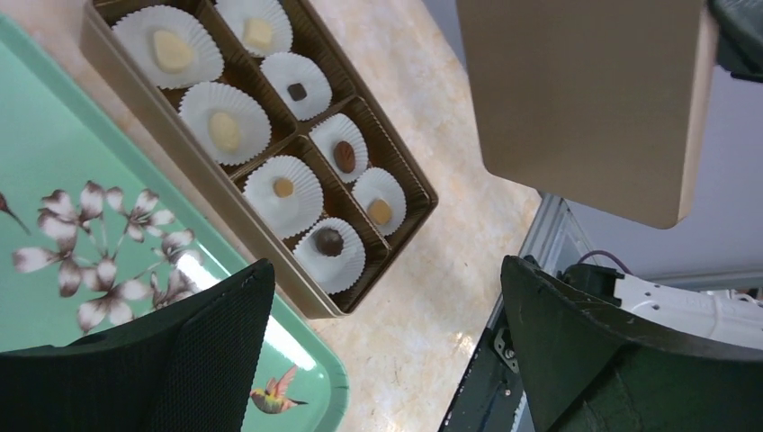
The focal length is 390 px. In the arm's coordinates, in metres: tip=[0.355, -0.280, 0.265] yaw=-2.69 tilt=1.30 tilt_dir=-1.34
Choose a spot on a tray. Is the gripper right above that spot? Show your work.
Tray: at (83, 159)
Spot straight below the gripper: (211, 317)
Error right in the picture ≈ -0.113 m
Error up in the picture ≈ 0.108 m
Picture right, in the arm's axes = (cos(yaw), sin(yaw)) = (cos(-2.69), sin(-2.69)) = (-0.900, -0.436)
Picture up, in the arm's axes = (-sin(yaw), cos(yaw)) = (0.436, -0.900)
Move = error right × picture right + error up × picture up = -0.113 × (-0.900, -0.436) + 0.108 × (0.436, -0.900) = (0.149, -0.048) m
Target = tip + move = (0.355, -0.280) + (0.149, -0.048) = (0.504, -0.328) m
Length of the move = √(0.149² + (-0.048)²) = 0.157 m
Lined up (within 0.02 m)? 0.157 ≥ 0.02, so no
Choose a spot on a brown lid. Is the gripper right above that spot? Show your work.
Brown lid: at (589, 67)
Spot straight below the gripper: (211, 317)
Error right in the picture ≈ 0.144 m
Error up in the picture ≈ 0.149 m
Picture right, in the arm's axes = (cos(yaw), sin(yaw)) = (cos(-2.69), sin(-2.69)) = (-0.900, -0.436)
Picture up, in the arm's axes = (-sin(yaw), cos(yaw)) = (0.436, -0.900)
Move = error right × picture right + error up × picture up = 0.144 × (-0.900, -0.436) + 0.149 × (0.436, -0.900) = (-0.065, -0.197) m
Target = tip + move = (0.355, -0.280) + (-0.065, -0.197) = (0.290, -0.477) m
Length of the move = √((-0.065)² + (-0.197)²) = 0.207 m
Lined up (within 0.02 m)? 0.207 ≥ 0.02, so no
